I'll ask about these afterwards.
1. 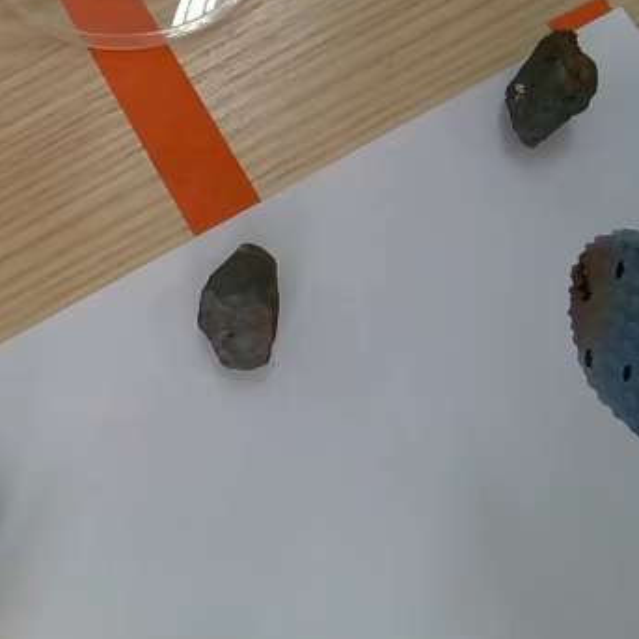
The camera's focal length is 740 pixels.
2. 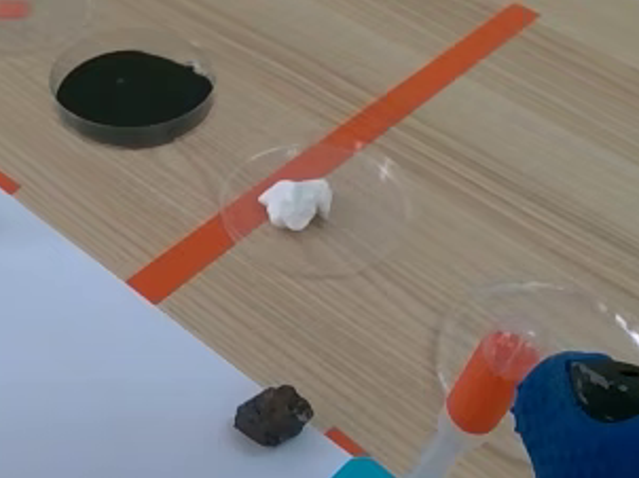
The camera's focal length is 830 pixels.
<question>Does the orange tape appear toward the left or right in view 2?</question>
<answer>Left.</answer>
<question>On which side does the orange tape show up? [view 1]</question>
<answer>Left.</answer>
